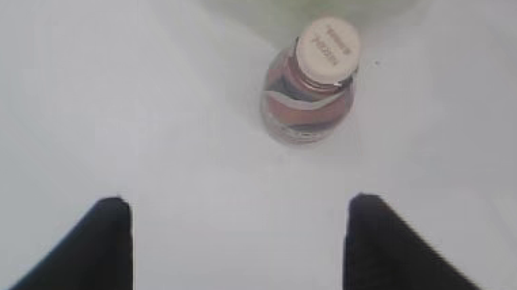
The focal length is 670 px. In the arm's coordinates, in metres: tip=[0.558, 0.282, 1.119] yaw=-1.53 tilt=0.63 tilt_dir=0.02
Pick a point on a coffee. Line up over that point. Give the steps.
Coffee: at (310, 84)
Where the gripper would land: (224, 247)
Error right in the image ≈ 0.043 m
Error up in the image ≈ 0.082 m
Image right, in the arm's axes = (cos(yaw), sin(yaw)) = (cos(-1.53), sin(-1.53)) = (0.041, -0.999)
Image up, in the arm's axes = (-sin(yaw), cos(yaw)) = (0.999, 0.041)
Move = error right × image right + error up × image up = 0.043 × (0.041, -0.999) + 0.082 × (0.999, 0.041) = (0.084, -0.040) m
Goal = tip + move = (0.558, 0.282) + (0.084, -0.040) = (0.642, 0.242) m
Distance to move = √(0.084² + (-0.040)²) = 0.093 m
Lined up before the move (within 0.02 m)? 0.093 ≥ 0.02, so no
